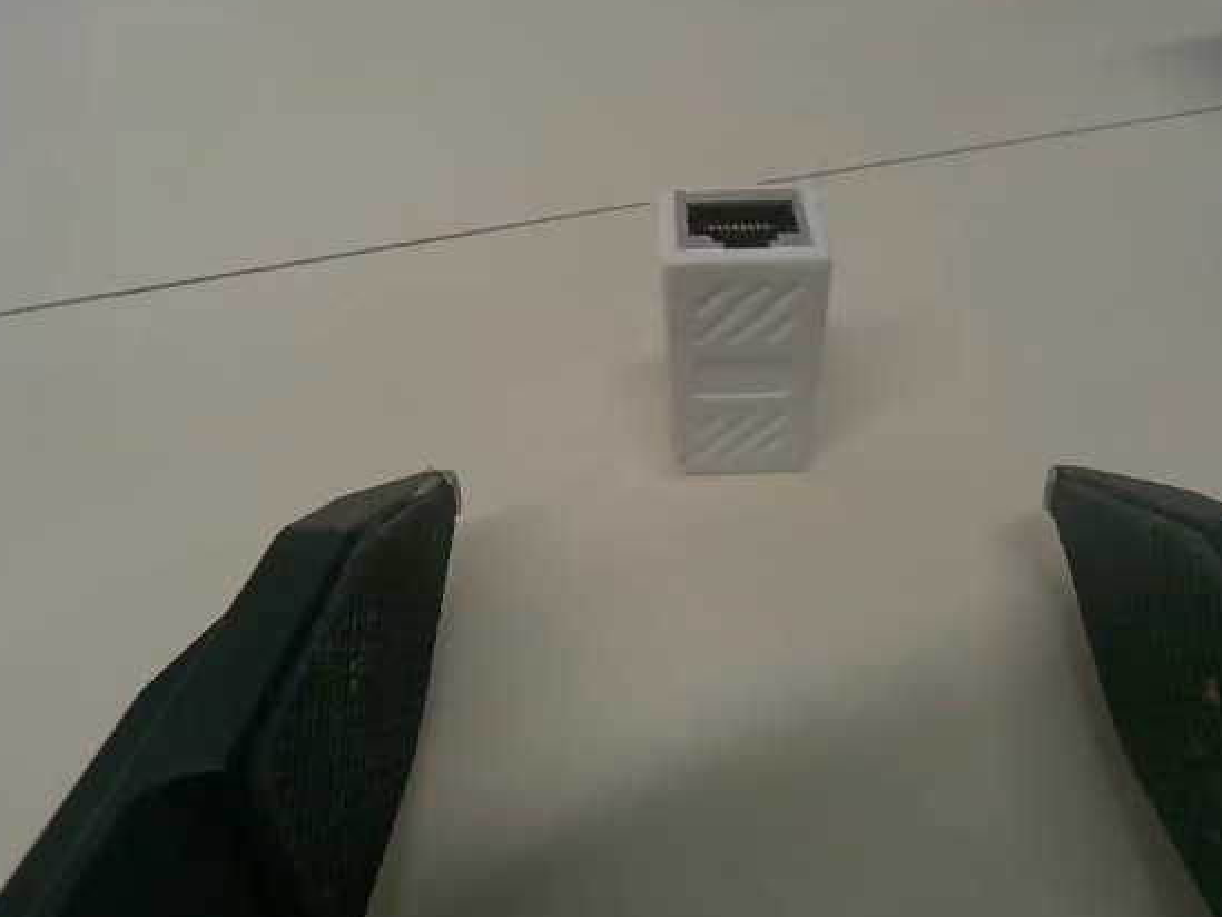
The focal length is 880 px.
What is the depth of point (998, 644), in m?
0.10
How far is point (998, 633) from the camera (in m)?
0.10
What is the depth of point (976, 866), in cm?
8.3
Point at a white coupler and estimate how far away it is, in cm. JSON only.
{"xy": [744, 334], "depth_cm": 10.5}
